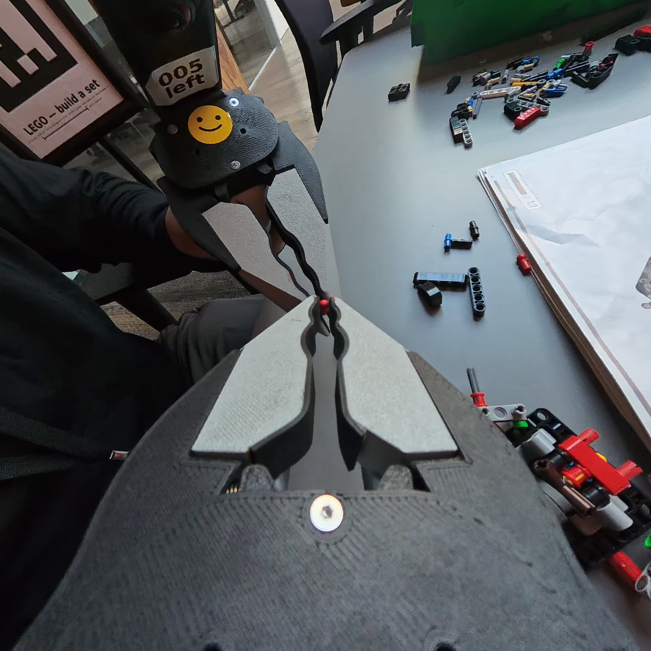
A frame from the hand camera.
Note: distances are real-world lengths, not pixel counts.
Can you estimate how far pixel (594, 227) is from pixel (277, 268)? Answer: approx. 22.1cm
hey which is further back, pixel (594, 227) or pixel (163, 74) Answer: pixel (594, 227)
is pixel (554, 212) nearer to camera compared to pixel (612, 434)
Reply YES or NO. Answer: NO
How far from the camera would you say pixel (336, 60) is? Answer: approx. 110.7cm
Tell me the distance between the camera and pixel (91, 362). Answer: approx. 27.3cm
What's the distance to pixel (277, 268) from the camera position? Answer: approx. 16.0cm
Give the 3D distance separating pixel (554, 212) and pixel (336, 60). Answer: approx. 134.1cm
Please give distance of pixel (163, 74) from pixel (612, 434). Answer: approx. 29.0cm
